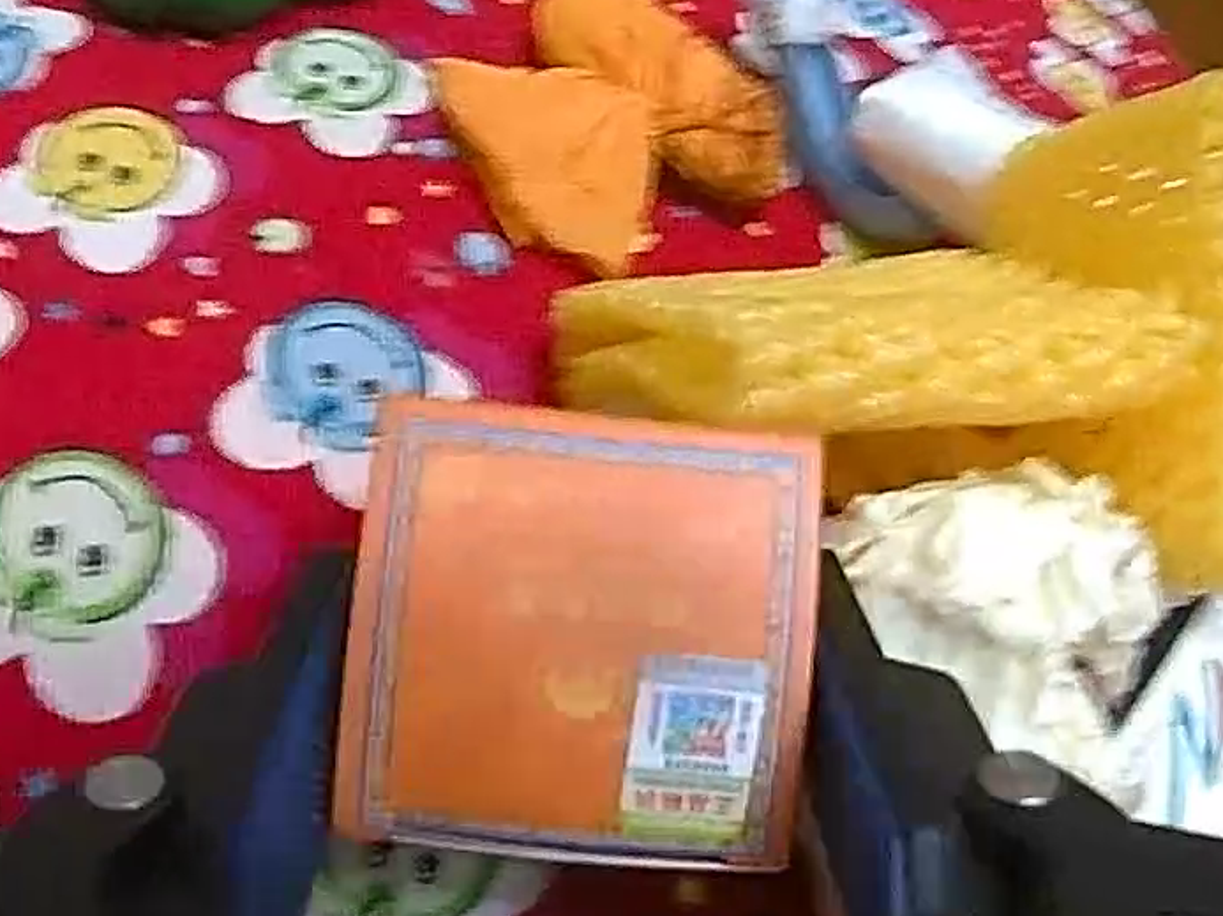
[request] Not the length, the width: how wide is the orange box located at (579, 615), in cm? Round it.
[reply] 4 cm
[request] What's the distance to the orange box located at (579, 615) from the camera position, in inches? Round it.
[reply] 4 in
